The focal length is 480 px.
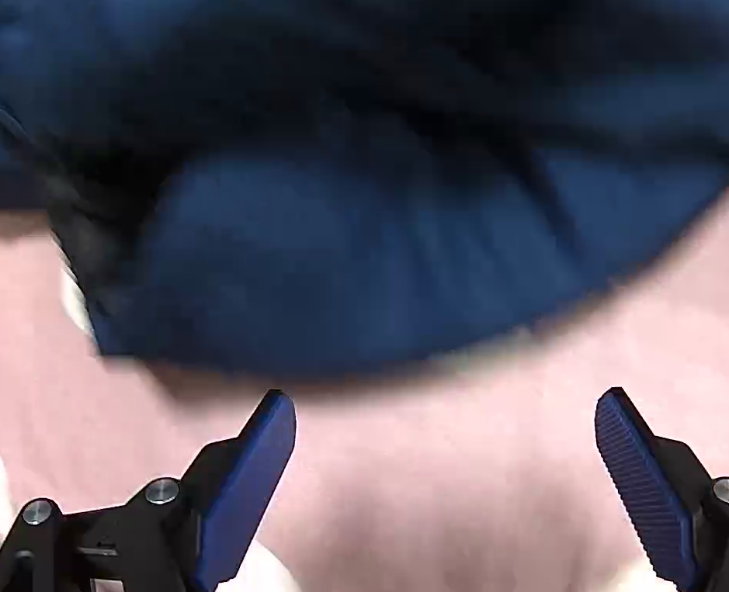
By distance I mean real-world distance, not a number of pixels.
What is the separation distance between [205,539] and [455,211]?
0.497 feet

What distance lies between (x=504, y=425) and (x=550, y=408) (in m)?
0.022

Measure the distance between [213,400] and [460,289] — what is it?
12.6 centimetres

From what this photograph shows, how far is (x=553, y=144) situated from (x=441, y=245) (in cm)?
6.3

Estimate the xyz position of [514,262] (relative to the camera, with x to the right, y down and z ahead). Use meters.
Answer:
(0.059, -0.013, 0.183)

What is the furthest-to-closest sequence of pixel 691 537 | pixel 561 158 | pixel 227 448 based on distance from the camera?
pixel 561 158, pixel 227 448, pixel 691 537

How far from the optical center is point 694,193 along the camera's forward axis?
0.179 m

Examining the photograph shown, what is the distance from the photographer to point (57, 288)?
0.821 feet

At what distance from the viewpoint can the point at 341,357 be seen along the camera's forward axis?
0.615 ft

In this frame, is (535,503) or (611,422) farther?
(535,503)

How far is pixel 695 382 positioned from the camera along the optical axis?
0.190 meters

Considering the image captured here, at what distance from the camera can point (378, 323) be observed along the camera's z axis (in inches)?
7.27

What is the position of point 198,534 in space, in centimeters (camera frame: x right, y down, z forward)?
(-2.9, 4.0, 7.1)

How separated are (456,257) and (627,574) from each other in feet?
0.574

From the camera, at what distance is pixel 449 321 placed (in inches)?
7.29

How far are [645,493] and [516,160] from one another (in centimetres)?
14.4

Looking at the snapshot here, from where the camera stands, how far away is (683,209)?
0.181 m

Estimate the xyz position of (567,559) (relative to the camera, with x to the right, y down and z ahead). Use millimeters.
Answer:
(89, 125, 184)

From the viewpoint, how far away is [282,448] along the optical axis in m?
0.107

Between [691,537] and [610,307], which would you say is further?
[610,307]

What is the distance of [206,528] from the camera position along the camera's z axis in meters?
0.072

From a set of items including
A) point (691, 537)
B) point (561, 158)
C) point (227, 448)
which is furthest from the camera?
point (561, 158)

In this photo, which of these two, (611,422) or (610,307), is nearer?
(611,422)
